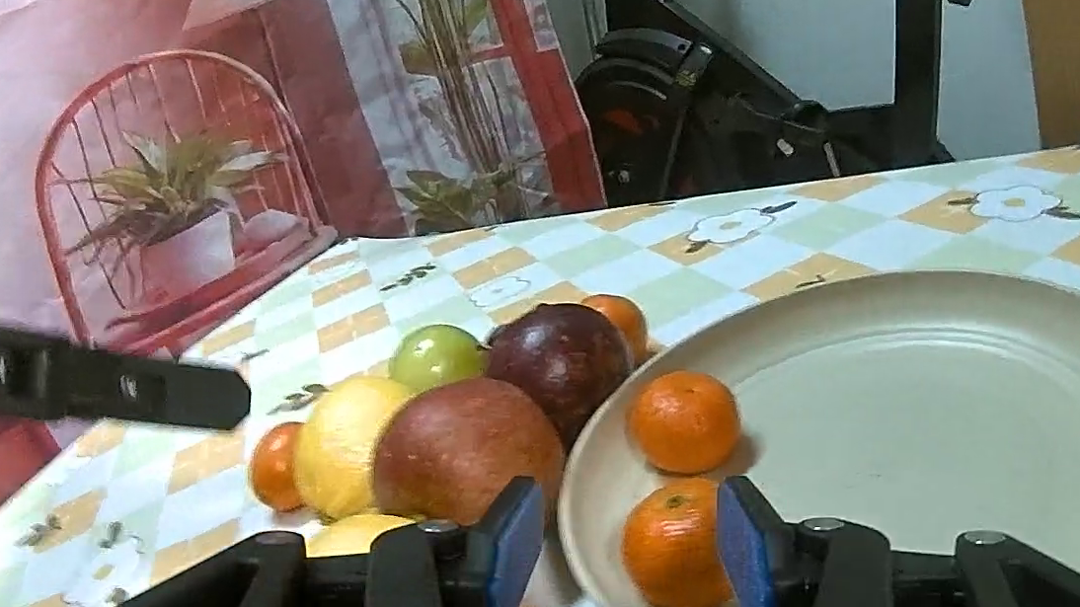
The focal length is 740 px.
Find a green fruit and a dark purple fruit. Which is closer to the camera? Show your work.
Green fruit: pixel (437, 358), depth ≈ 32.1 cm
Dark purple fruit: pixel (561, 358), depth ≈ 26.4 cm
Comparison: 26.4 < 32.1
Answer: dark purple fruit
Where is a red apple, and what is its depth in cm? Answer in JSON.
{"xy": [467, 452], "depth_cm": 21.0}
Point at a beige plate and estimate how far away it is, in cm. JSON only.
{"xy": [975, 413], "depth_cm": 23.2}
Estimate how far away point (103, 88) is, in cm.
77.9
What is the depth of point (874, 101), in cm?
129.4
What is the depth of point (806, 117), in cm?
93.3
